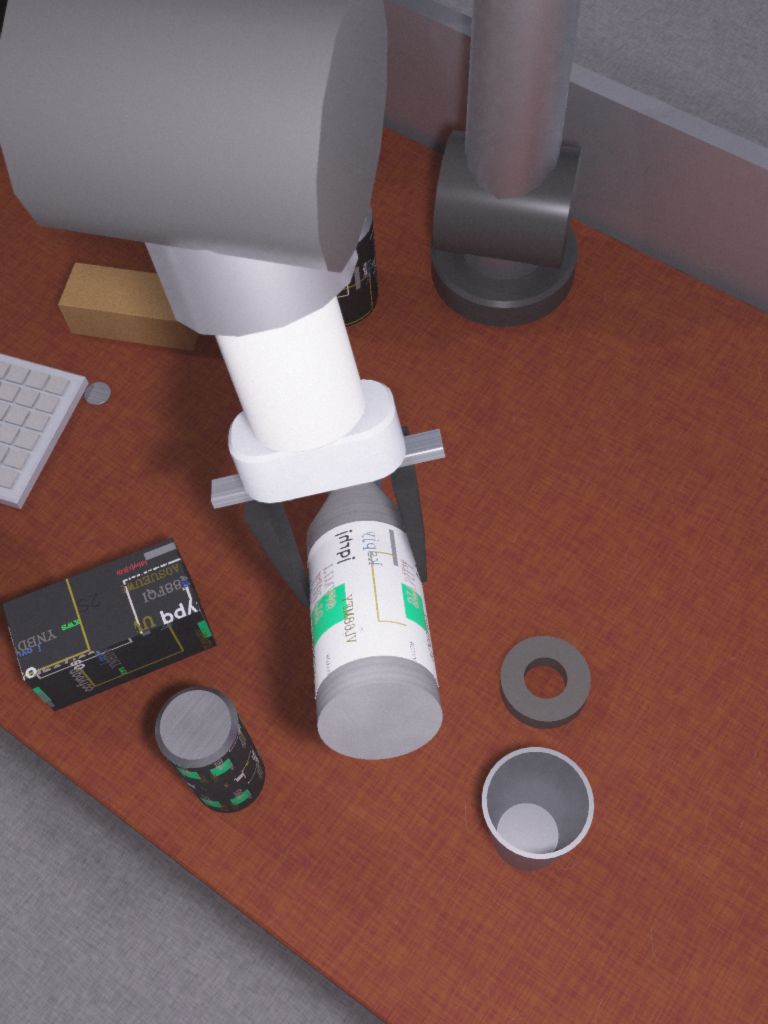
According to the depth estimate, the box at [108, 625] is 82.5 centimeters from the camera.
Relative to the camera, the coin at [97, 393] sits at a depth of 100.2 centimeters.
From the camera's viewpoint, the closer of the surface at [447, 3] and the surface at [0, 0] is the surface at [0, 0].
